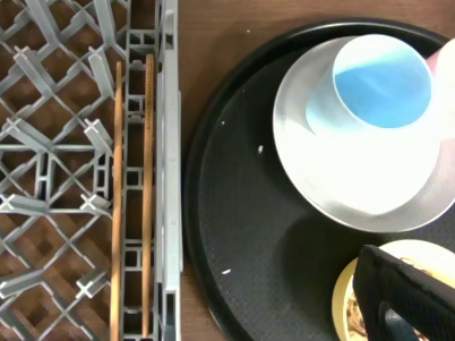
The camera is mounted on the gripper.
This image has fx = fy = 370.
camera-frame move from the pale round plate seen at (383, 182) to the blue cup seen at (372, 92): 3 cm to the left, 8 cm up and 4 cm back
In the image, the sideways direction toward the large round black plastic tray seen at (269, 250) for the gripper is right.
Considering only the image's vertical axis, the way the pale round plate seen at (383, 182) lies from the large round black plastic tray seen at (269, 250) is up.
